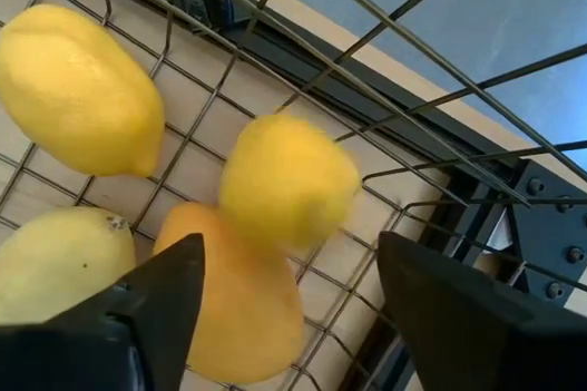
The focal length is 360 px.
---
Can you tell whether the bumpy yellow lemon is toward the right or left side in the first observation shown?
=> left
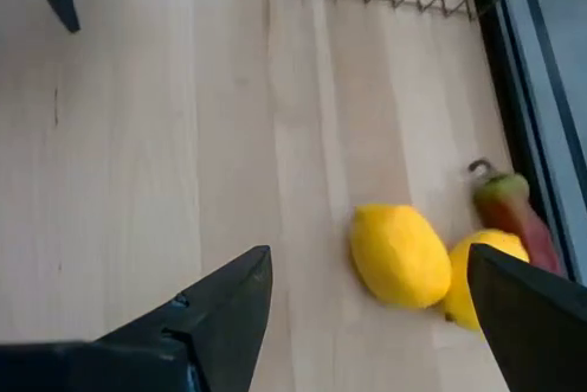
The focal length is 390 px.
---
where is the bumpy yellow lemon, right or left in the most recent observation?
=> right
